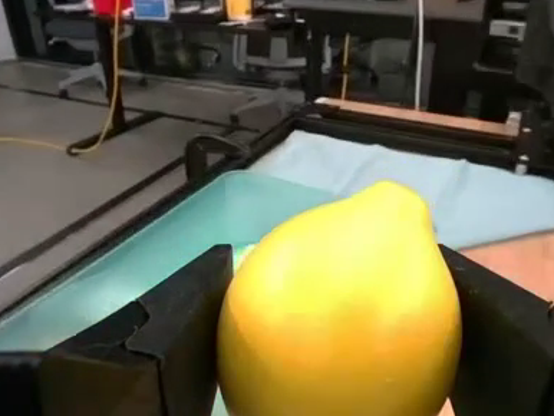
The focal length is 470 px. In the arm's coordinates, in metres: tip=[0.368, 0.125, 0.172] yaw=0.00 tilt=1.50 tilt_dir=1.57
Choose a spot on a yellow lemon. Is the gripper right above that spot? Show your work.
Yellow lemon: at (342, 310)
Where the gripper would land: below the image
Gap right in the image ≈ -0.002 m
Gap up in the image ≈ -0.037 m (measured in the arm's xy plane; from this camera angle, the point appears above the landing spot)
Image right, in the arm's axes = (cos(yaw), sin(yaw)) = (cos(0.00), sin(0.00)) = (1.000, 0.000)
Image up, in the arm's axes = (-sin(yaw), cos(yaw)) = (0.000, 1.000)
Move = gap right · image right + gap up · image up = -0.002 · (1.000, 0.000) + (-0.037) · (0.000, 1.000) = (-0.002, -0.037) m
New position = tip + move = (0.368, 0.125) + (-0.002, -0.037) = (0.366, 0.088) m
Length of the move = √((-0.002)² + (-0.037)²) = 0.037 m
Lined up (within 0.02 m)? 0.037 ≥ 0.02, so no
